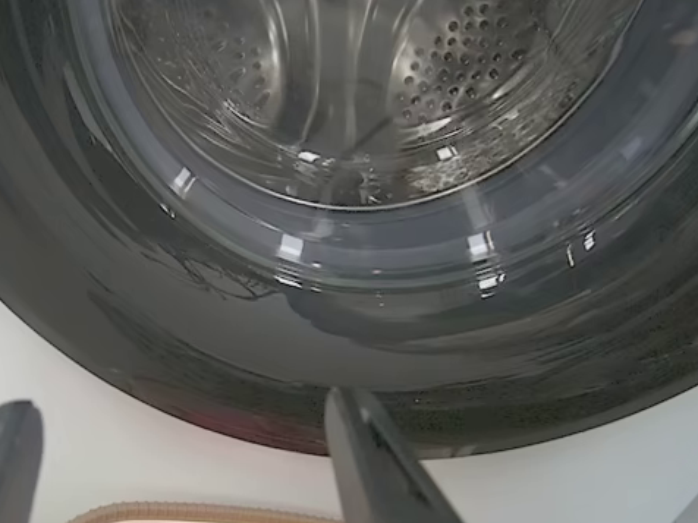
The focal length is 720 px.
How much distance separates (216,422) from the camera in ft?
1.292

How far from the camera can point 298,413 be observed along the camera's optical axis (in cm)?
39.0

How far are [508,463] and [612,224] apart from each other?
18.1 cm

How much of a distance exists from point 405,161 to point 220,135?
9.6cm

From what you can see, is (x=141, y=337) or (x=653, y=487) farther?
(x=653, y=487)

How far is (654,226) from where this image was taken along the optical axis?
357 millimetres

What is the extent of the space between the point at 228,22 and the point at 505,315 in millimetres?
197

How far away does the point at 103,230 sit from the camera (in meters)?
0.327

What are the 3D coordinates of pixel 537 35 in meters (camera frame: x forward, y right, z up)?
(0.354, 0.084, 0.103)

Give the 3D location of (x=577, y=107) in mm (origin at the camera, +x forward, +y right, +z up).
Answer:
(371, 106, 73)

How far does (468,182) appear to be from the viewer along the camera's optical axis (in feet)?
1.281

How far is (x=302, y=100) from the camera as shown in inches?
14.29

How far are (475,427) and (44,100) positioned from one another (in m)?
0.274

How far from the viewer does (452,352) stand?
38.0 cm

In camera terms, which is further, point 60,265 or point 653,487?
point 653,487

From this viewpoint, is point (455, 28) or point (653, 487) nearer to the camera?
point (455, 28)

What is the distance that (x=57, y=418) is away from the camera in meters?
0.415

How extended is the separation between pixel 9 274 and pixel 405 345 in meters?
0.202

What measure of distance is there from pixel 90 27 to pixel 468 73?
0.591 feet

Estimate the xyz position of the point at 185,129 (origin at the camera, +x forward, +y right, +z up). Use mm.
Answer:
(350, -81, 65)

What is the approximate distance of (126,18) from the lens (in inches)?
12.34
